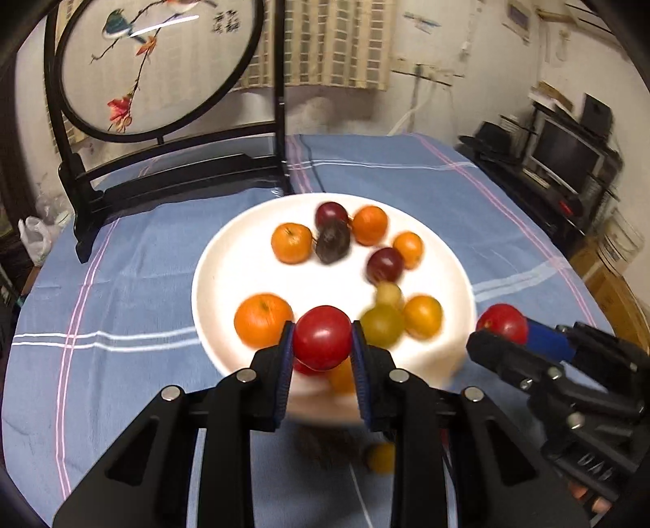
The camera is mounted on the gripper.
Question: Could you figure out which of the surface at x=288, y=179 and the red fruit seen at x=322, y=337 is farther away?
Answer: The surface at x=288, y=179

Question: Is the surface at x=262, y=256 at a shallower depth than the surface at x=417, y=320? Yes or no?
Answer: No

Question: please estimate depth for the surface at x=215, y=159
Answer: 12.1 inches

